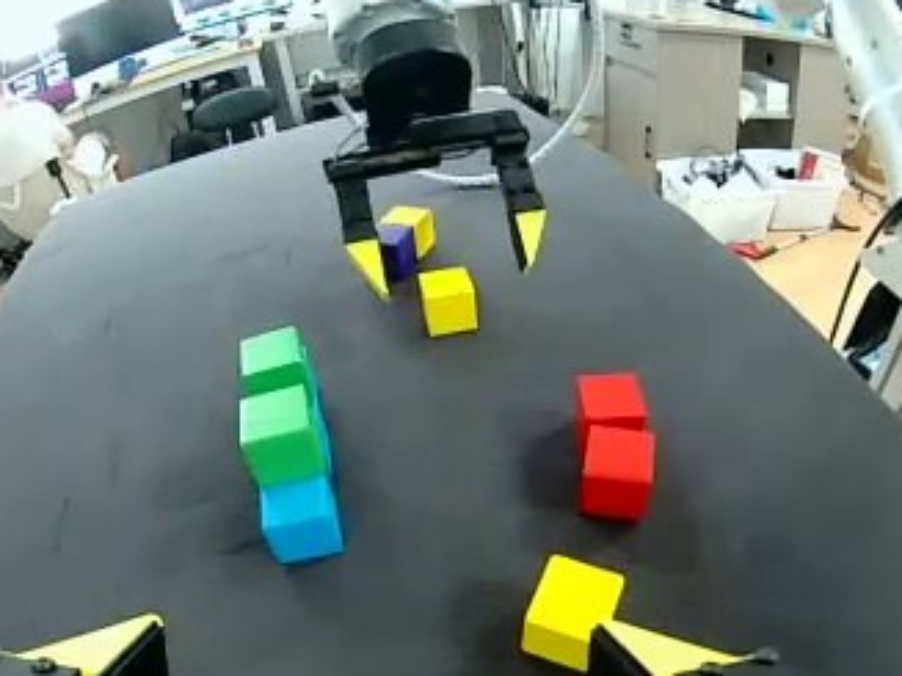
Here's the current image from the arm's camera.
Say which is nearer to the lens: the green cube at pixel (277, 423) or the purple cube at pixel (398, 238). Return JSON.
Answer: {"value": "green cube"}
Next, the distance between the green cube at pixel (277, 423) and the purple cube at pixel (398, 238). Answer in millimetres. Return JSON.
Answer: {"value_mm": 212}
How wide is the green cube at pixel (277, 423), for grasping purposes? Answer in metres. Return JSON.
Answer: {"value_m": 0.034}
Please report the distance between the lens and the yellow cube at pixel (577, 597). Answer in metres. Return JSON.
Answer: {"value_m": 0.197}
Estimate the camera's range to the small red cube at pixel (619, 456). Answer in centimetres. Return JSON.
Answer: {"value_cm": 23.8}
